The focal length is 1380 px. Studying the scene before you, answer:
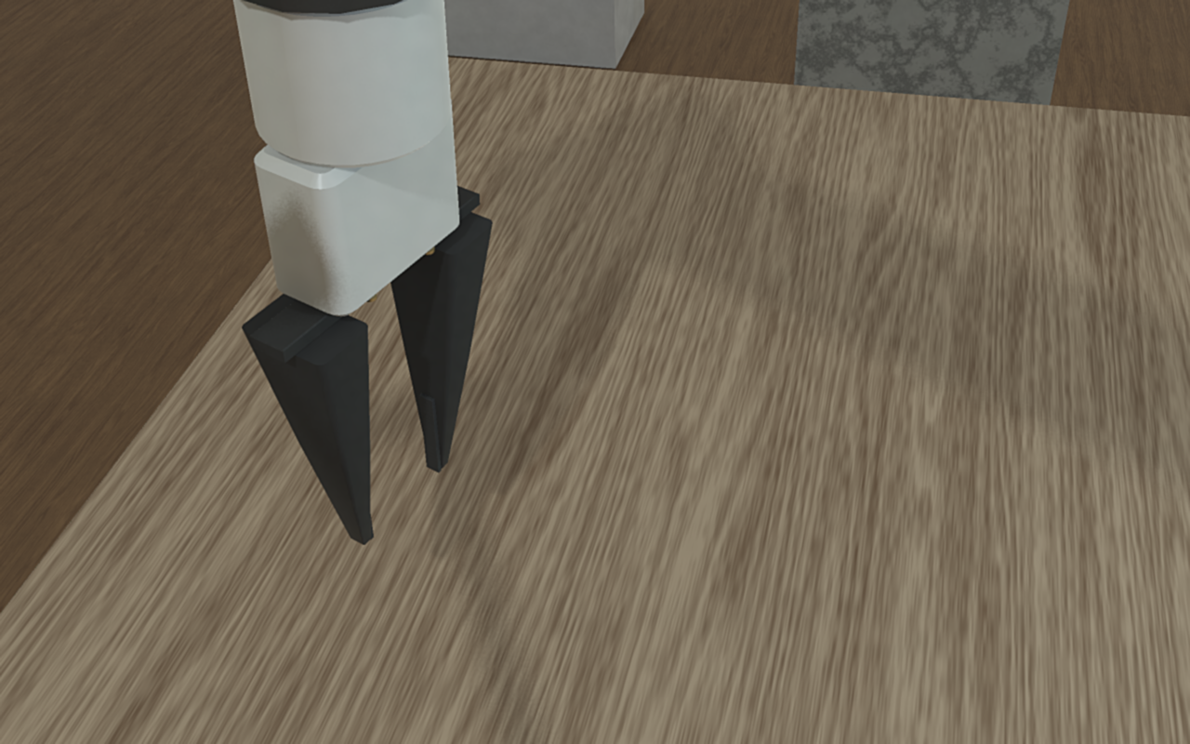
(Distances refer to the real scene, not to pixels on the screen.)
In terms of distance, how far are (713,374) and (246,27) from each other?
445 millimetres

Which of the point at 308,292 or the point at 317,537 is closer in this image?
the point at 308,292

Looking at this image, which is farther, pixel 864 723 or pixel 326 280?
pixel 864 723

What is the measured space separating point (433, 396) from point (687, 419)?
0.781 feet

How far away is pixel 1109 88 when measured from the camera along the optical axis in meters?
2.66

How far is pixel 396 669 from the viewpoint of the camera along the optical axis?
65.1 cm

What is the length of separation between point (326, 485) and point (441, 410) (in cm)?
6.2

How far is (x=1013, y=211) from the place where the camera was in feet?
3.13

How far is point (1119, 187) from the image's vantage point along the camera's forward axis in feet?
3.20

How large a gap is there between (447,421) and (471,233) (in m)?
0.10

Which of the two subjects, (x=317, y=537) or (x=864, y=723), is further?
(x=317, y=537)

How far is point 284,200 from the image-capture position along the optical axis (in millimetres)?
460

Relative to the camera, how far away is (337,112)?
43.4 cm

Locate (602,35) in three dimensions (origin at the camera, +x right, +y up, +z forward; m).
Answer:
(0.016, 0.666, 2.744)

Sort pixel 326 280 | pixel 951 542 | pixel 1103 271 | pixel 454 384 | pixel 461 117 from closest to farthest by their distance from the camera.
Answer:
pixel 326 280
pixel 454 384
pixel 951 542
pixel 1103 271
pixel 461 117

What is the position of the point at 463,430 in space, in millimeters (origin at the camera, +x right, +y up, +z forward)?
(-75, -33, 787)

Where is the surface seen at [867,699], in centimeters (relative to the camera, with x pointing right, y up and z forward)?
(12.4, -14.9, 62.9)

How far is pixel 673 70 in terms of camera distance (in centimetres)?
277.6

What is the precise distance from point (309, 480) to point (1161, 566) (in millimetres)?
445

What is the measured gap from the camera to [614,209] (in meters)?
0.97

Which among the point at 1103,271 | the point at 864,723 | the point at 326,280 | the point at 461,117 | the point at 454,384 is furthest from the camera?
the point at 461,117

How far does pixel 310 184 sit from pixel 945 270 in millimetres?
554

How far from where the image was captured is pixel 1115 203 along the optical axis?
3.148 ft
